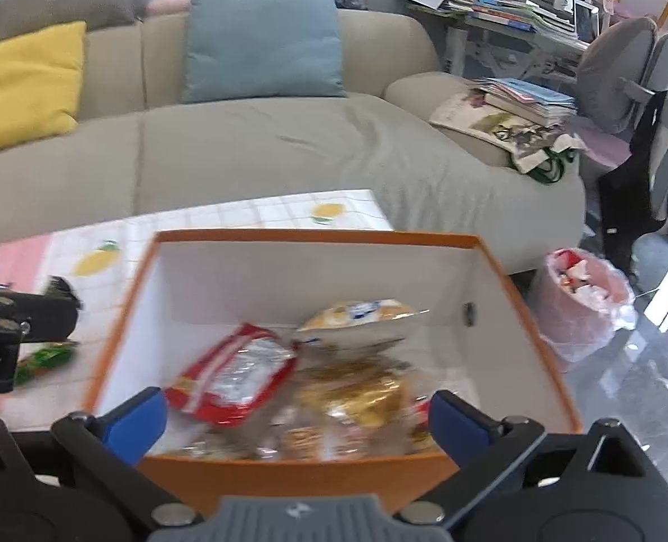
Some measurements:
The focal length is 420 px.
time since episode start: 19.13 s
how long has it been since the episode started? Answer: it's been 19.13 s since the episode started.
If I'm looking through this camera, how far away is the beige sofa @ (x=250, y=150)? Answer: The beige sofa @ (x=250, y=150) sits 0.760 metres from the camera.
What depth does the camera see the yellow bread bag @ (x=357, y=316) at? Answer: Relative to the camera, the yellow bread bag @ (x=357, y=316) sits at a depth of 0.335 metres.
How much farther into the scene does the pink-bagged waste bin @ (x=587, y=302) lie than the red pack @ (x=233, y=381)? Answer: Along the optical axis, the pink-bagged waste bin @ (x=587, y=302) is offset behind the red pack @ (x=233, y=381) by 0.477 metres.
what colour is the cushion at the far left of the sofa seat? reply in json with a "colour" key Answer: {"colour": "yellow"}
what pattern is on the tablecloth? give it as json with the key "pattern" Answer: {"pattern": "grid lines with lemons"}
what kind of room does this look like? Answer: a living room
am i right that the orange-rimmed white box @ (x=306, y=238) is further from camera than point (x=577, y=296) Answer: No
